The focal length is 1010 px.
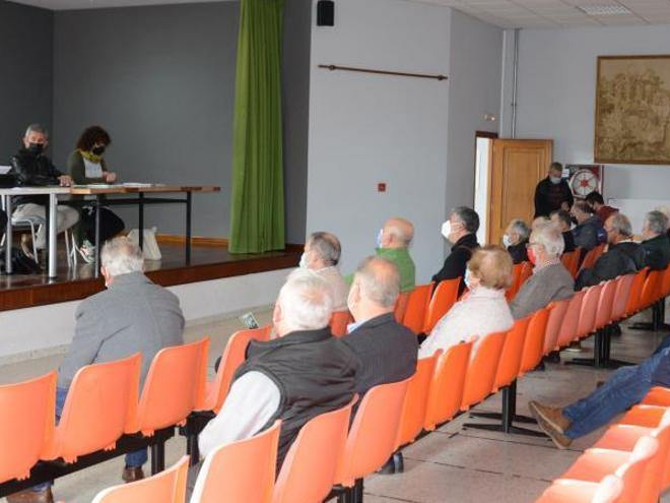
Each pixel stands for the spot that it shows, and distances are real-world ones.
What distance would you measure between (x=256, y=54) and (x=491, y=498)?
7.97m

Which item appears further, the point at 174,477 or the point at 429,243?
the point at 429,243

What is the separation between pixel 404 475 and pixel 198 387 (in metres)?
1.22

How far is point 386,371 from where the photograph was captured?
13.1ft

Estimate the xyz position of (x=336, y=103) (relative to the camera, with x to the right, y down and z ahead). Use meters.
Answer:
(0.02, -1.82, 12.43)

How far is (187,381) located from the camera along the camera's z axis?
14.1ft

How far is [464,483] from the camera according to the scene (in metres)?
4.96

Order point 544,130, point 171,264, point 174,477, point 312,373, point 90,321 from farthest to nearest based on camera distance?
1. point 544,130
2. point 171,264
3. point 90,321
4. point 312,373
5. point 174,477

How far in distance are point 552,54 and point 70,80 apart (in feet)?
22.7

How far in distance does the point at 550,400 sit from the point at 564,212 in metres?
3.31

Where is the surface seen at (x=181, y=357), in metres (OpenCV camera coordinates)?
(-0.63, 0.44, 4.20)

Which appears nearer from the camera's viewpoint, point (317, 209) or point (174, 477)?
point (174, 477)

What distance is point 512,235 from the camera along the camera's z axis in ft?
28.5

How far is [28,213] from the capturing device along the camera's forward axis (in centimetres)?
950

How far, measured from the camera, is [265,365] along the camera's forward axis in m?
3.18

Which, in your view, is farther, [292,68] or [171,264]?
[292,68]

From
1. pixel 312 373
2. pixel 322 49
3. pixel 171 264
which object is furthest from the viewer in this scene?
pixel 322 49

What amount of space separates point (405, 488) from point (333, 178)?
7.97 meters

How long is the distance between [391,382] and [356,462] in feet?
1.67

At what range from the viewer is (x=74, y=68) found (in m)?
14.5

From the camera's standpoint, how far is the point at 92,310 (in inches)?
170

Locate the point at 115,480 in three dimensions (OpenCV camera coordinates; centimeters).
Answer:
(-104, 109, 485)

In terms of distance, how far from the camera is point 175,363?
4.17 meters
